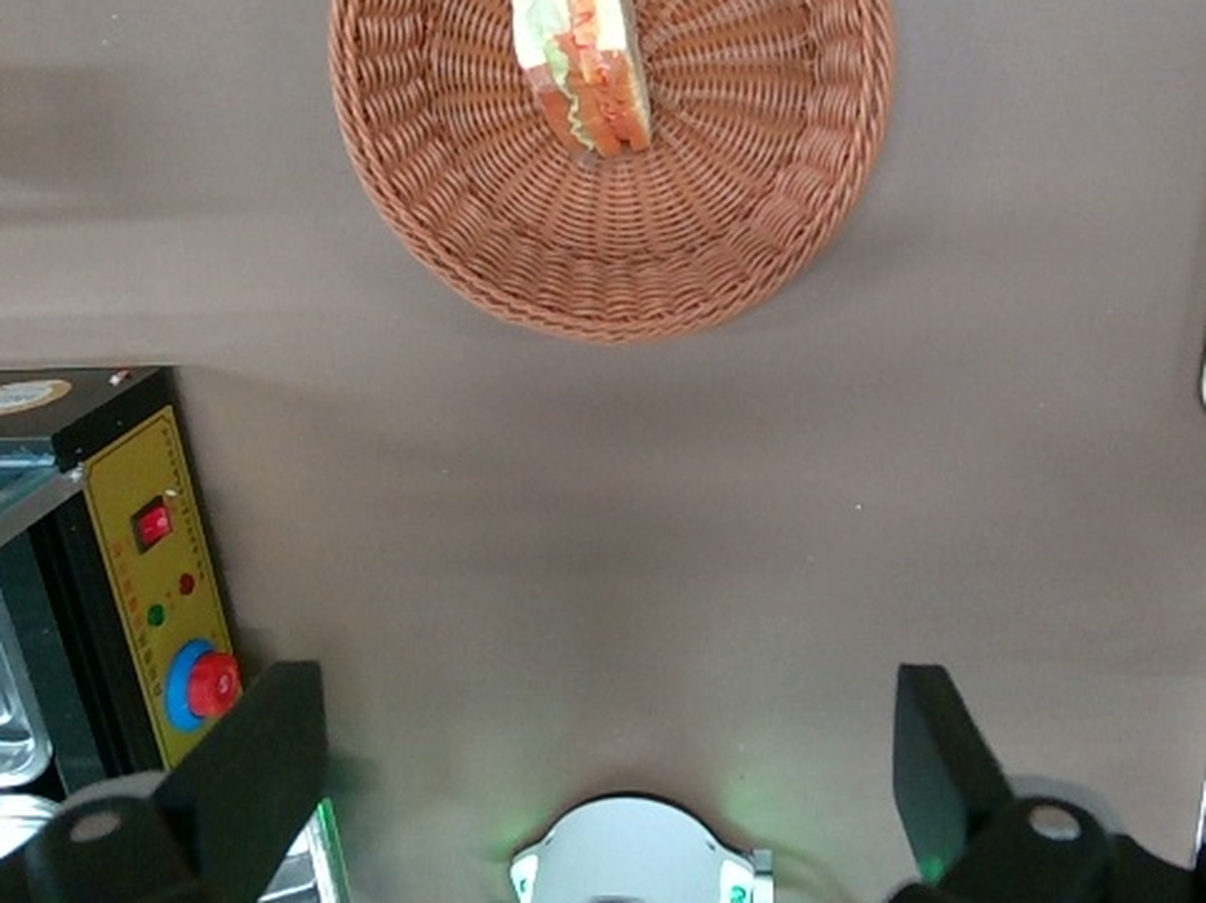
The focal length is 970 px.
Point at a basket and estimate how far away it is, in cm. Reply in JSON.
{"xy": [734, 206], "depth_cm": 56.4}
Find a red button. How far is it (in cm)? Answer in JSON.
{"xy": [156, 524], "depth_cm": 60.2}
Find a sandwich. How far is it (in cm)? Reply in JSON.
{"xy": [576, 6], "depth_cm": 44.1}
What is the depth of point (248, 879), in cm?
12.2
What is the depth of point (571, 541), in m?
0.66
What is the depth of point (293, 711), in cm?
13.7
